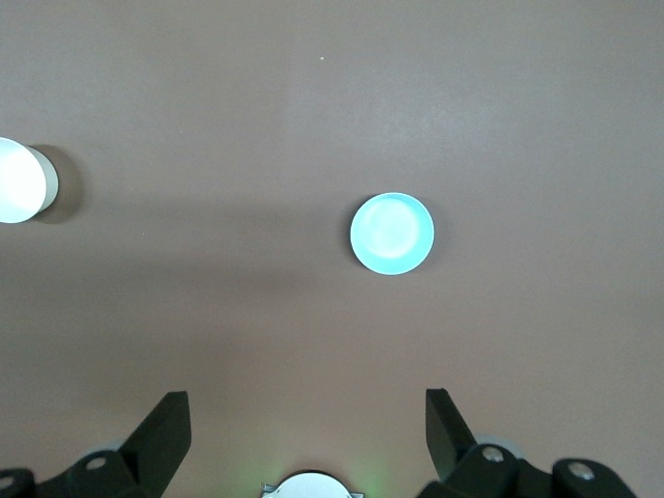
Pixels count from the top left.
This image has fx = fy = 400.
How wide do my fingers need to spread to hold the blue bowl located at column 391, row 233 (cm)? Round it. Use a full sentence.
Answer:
Edge to edge, the blue bowl located at column 391, row 233 spans 12 cm.
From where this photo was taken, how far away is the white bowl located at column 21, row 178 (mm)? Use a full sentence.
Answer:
The z-distance from the camera to the white bowl located at column 21, row 178 is 561 mm.
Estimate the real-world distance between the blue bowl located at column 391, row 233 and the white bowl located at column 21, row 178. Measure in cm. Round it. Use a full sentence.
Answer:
The blue bowl located at column 391, row 233 and the white bowl located at column 21, row 178 are 54 cm apart.
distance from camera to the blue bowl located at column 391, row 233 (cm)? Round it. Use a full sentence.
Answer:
From the viewpoint of this photo, the blue bowl located at column 391, row 233 is 61 cm away.
